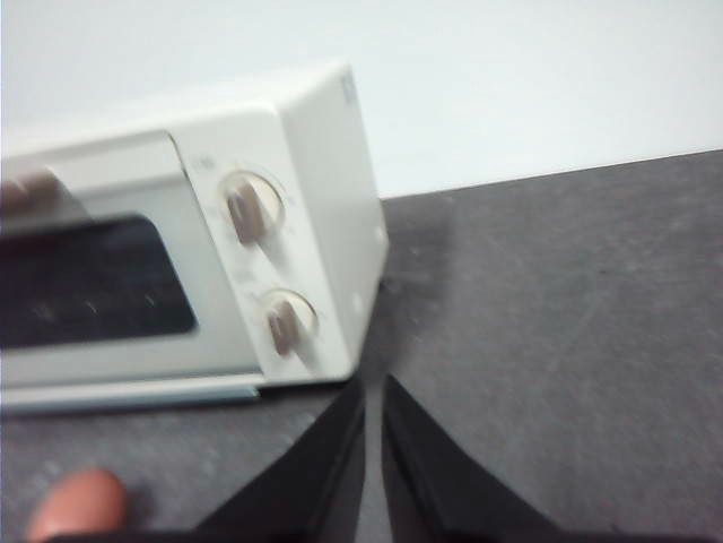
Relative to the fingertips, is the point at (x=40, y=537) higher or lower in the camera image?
In the camera image, the point at (x=40, y=537) appears lower than the fingertips.

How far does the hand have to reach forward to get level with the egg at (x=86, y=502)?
Still 11.2 centimeters.

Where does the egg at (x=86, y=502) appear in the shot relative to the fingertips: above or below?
The egg at (x=86, y=502) appears below the fingertips in the shot.

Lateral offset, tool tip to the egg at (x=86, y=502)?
15.7 centimeters left, approximately.

